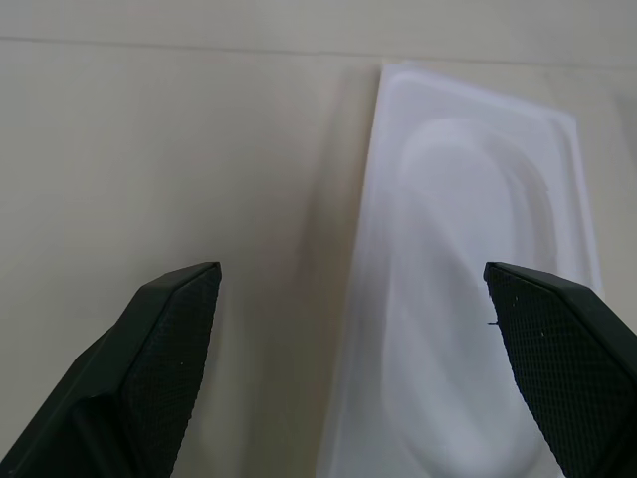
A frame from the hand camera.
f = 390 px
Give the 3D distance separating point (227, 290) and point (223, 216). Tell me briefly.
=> Straight line: 0.9 in.
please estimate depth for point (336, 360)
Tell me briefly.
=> Maybe 4.3 in.
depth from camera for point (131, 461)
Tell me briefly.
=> 2.4 in.
